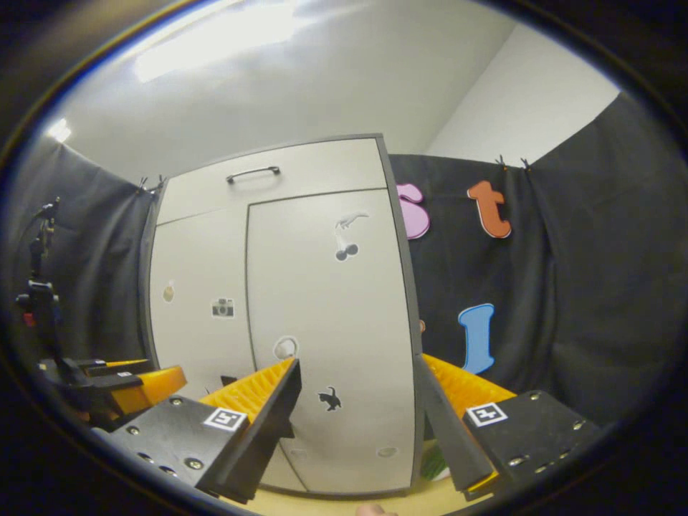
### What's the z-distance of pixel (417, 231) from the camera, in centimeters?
About 75.1 centimeters.

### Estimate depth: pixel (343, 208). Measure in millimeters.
About 382 millimeters.

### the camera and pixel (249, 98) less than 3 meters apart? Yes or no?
Yes.

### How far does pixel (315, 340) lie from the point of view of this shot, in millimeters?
About 324 millimeters.

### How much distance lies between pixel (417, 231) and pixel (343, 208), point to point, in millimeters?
About 446 millimeters.

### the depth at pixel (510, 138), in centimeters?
About 92.3 centimeters.

